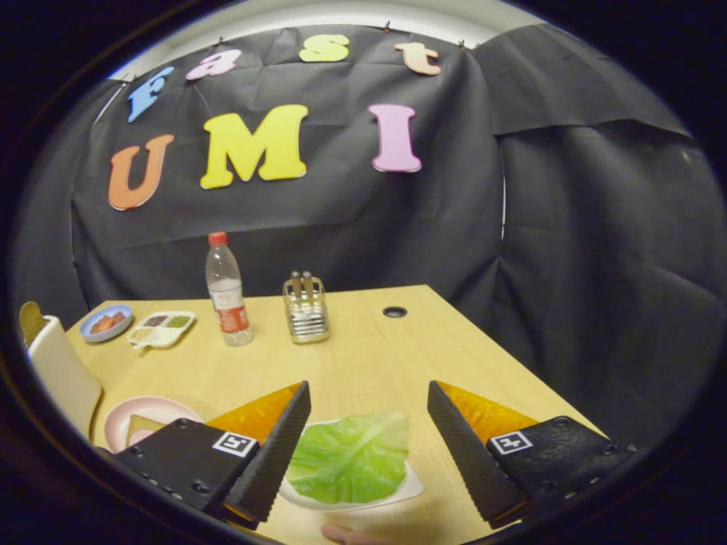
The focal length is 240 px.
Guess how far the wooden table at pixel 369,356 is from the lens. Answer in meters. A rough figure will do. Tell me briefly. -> Around 0.39 m.
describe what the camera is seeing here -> A fisheye view past two gripper fingers shows a light wood table with food and a few containers on it, in front of a black cloth backdrop with colorful letters.
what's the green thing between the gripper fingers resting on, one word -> plate
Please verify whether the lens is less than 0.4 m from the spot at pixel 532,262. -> Nope.
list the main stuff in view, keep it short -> Gripper fingers, a green leaf on a white plate, a pink plate with food, a red-capped bottle, a metal utensil holder, a sectioned tray, a bluish dish of red food, a white container at the left and foam-like letters on black cloth.
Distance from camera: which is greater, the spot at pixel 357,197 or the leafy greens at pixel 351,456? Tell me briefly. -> That would be the spot at pixel 357,197.
